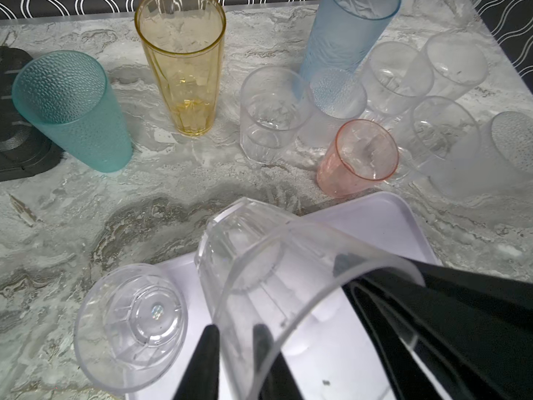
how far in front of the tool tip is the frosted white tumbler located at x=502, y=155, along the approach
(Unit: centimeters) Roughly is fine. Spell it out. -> Twenty-one centimetres
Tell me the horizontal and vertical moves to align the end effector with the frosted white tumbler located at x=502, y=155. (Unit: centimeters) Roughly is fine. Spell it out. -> Thirty centimetres to the right and zero centimetres up
